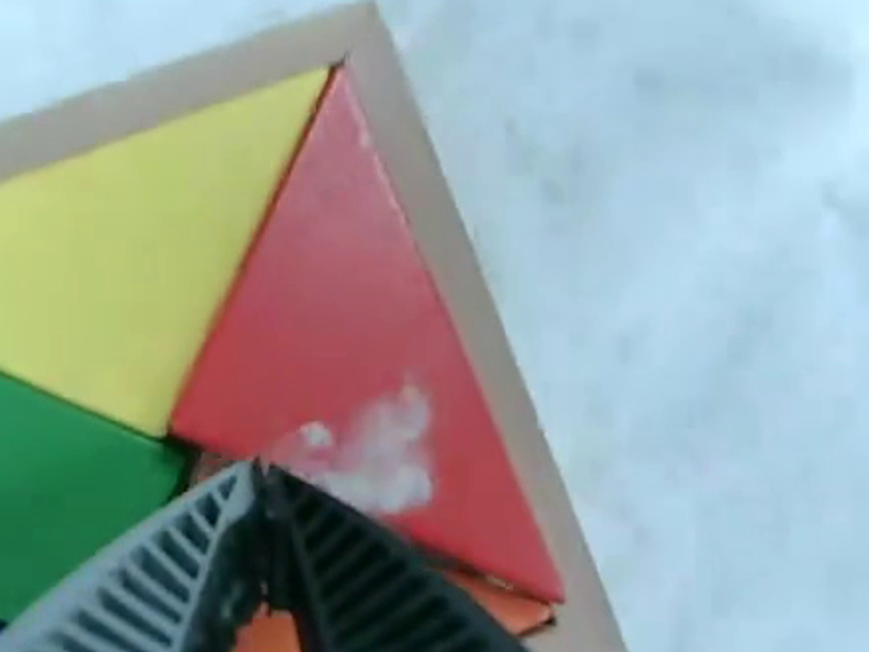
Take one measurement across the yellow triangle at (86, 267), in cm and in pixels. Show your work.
Actual span ≈ 4.8 cm
Edge pixels: (50, 166), (146, 432)
Apparent span = √((146 − 50)² + (432 − 166)²) = 283 px
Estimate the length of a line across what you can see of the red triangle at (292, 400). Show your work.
Actual span ≈ 4.9 cm
Edge pixels: (195, 442), (455, 332)
Apparent span = √((455 − 195)² + (442 − 332)²) = 282 px
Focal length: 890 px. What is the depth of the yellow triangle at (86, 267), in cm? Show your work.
Distance = focal length × actual span ÷ apparent span = 890 × 4.8 ÷ 283 = 15.1 cm
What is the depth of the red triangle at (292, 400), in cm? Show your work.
Distance = focal length × actual span ÷ apparent span = 890 × 4.9 ÷ 282 = 15.5 cm
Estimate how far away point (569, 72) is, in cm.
16.7
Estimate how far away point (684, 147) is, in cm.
16.7
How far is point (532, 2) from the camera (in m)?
0.167
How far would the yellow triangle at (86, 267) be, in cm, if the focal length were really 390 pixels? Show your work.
Distance = focal length × actual span ÷ apparent span = 390 × 4.8 ÷ 283 = 6.6 cm
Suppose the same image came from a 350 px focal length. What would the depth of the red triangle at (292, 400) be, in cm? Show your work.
Distance = focal length × actual span ÷ apparent span = 350 × 4.9 ÷ 282 = 6.1 cm
